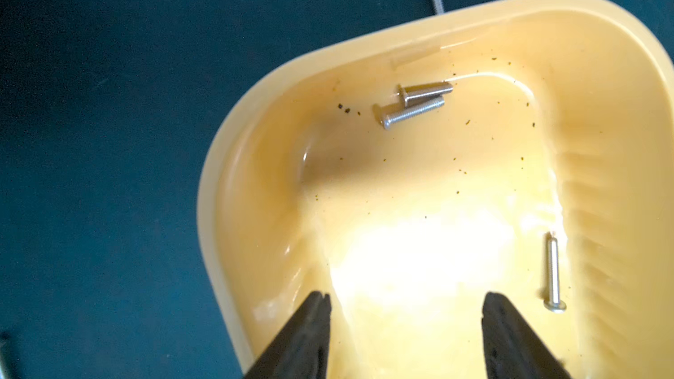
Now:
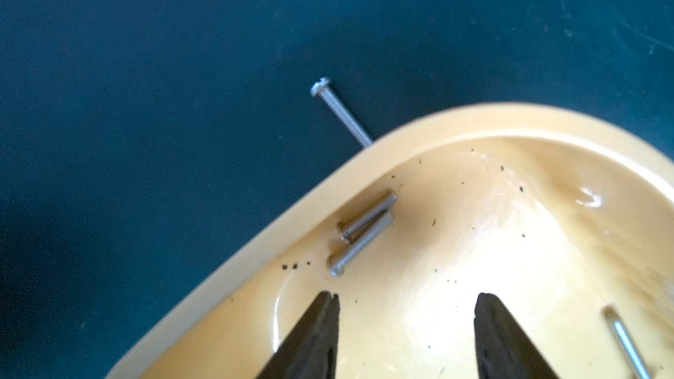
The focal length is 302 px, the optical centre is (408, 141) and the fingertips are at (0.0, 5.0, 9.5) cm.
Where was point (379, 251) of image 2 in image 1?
[418, 126]
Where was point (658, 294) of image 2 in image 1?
[596, 230]
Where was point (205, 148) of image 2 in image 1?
out of view
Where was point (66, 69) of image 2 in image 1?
out of view
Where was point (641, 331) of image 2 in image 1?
[568, 255]
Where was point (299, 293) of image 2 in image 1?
[337, 139]
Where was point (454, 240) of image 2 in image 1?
[476, 141]
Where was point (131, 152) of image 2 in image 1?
out of view
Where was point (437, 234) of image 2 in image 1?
[466, 132]
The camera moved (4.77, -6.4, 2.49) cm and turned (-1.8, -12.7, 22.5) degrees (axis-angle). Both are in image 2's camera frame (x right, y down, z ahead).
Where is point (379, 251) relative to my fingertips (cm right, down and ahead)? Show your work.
In image 1: (418, 126)
Lens distortion: small
Corrected for the turn = (418, 126) rotated by (1.8, 12.7, -22.5) degrees = (476, 100)
Shift in y = 100 - 251 = -151 px
Pixels from centre = 100 - 141 = -41 px
Depth = (focal length × move down - pixels from centre × move ahead) / shift = (302 × (-6.4) - (-41) × 2.49) / (-151) = (-1932.8 - (-102.09)) / (-151) = -1830.71 / (-151) = 12.1 cm
Right of the camera ≈ -1.1 cm
Down from the camera ≈ 4.1 cm
Offset = (right, down, depth) - fingertips = (-1.1, 4.1, 12.1) - (0.0, 5.0, 9.5) = (-1.1, -0.9, 2.6) cm
Between the fingers? no
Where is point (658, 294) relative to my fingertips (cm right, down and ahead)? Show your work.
In image 1: (596, 230)
Lens distortion: small
Corrected for the turn = (596, 230) rotated by (1.8, 12.7, -22.5) degrees = (727, 128)
Shift in y = 128 - 294 = -166 px
Pixels from centre = 128 - 141 = -13 px
Depth = (focal length × move down - pixels from centre × move ahead) / shift = (302 × (-6.4) - (-13) × 2.49) / (-166) = (-1932.8 - (-32.37)) / (-166) = -1900.43 / (-166) = 11.4 cm
Right of the camera ≈ 9.5 cm
Down from the camera ≈ 5.4 cm
Offset = (right, down, depth) - fingertips = (9.5, 5.4, 11.4) - (0.0, 5.0, 9.5) = (9.5, 0.4, 1.9) cm
Between the fingers? no
